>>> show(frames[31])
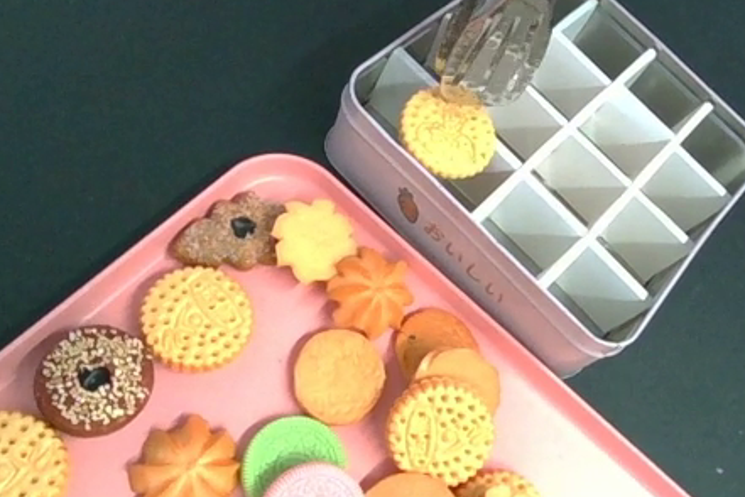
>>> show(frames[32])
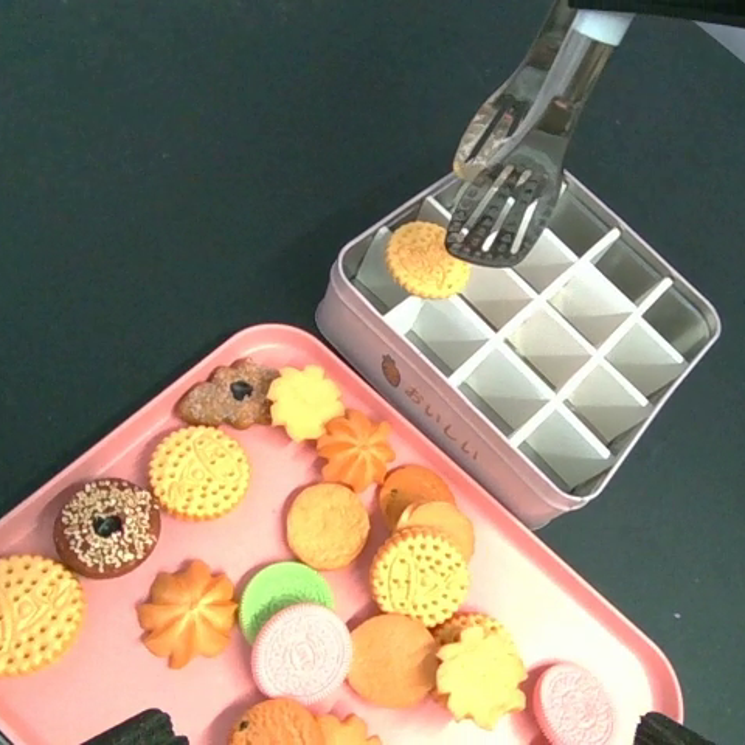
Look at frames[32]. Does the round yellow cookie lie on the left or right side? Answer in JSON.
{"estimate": "left"}

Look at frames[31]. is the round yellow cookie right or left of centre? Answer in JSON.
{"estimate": "left"}

